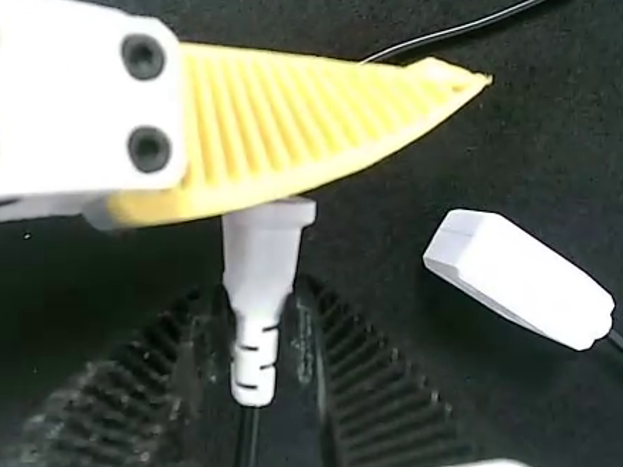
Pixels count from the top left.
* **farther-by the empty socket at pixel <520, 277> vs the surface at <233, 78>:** 9.0 cm
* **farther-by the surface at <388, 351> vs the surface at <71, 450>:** 2.1 cm
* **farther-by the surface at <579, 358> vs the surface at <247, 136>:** 12.6 cm
